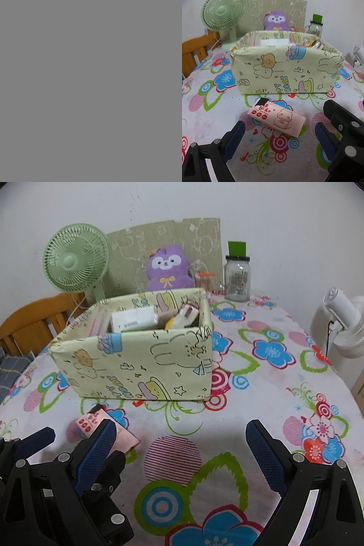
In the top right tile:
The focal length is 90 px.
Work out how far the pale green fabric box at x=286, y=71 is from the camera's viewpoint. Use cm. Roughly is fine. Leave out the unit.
15

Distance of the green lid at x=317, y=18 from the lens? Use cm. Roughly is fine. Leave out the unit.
35

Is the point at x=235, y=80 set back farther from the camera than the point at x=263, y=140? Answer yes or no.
Yes.

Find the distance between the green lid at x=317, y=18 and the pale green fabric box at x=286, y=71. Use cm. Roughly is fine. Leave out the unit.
45

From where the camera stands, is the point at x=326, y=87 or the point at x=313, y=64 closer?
point at x=313, y=64

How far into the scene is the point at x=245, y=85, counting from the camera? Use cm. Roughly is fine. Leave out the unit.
17

